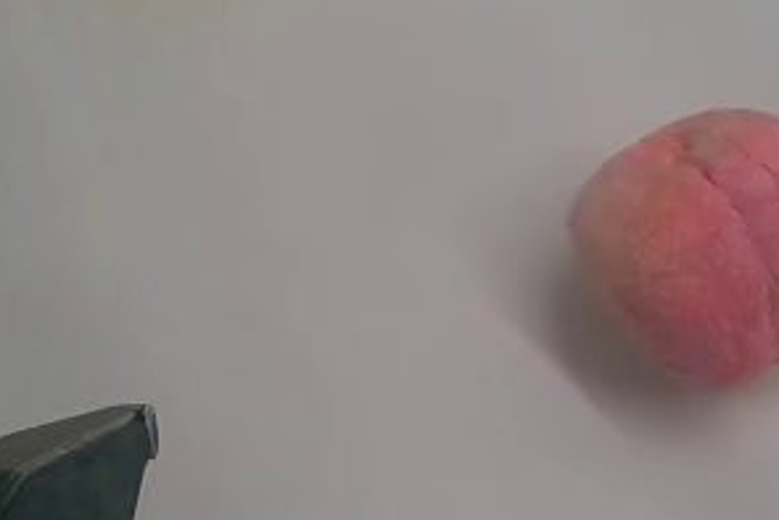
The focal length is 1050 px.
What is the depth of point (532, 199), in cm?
30.2
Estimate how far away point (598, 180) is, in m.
0.252
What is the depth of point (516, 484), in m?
0.273
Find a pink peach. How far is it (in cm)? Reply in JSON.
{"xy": [703, 233], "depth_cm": 23.2}
